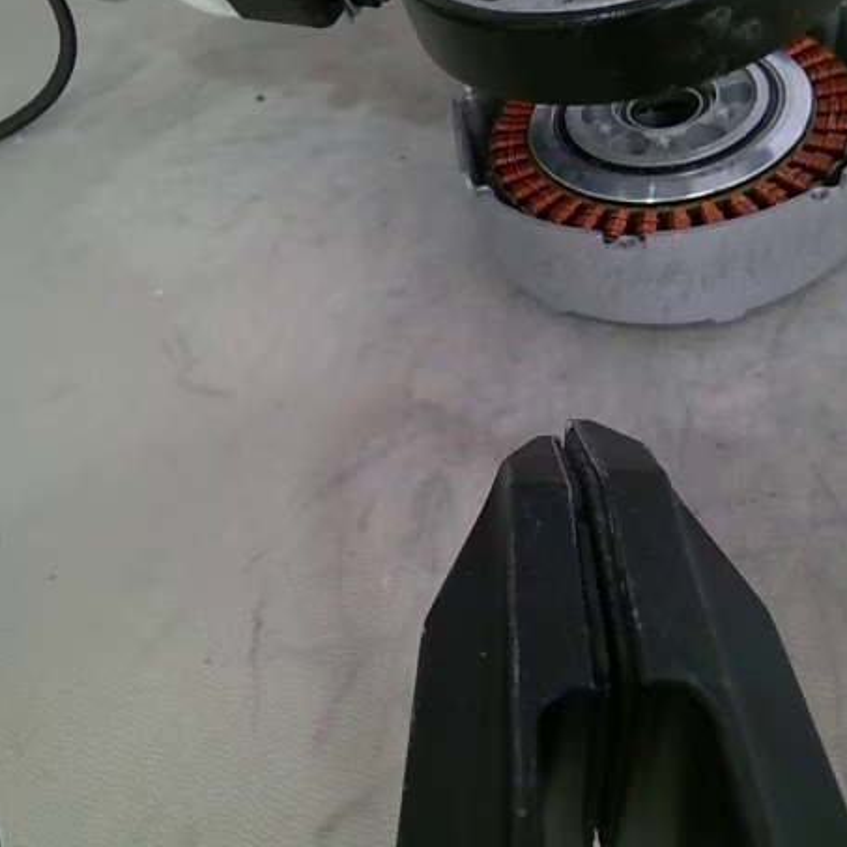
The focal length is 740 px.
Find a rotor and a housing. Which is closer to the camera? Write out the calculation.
Rotor: at (638, 27), depth ≈ 10.1 cm
Housing: at (694, 272), depth ≈ 13.8 cm
Comparison: 10.1 < 13.8
Answer: rotor
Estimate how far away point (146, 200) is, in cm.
23.5
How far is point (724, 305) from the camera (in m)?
0.14
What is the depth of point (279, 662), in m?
0.14
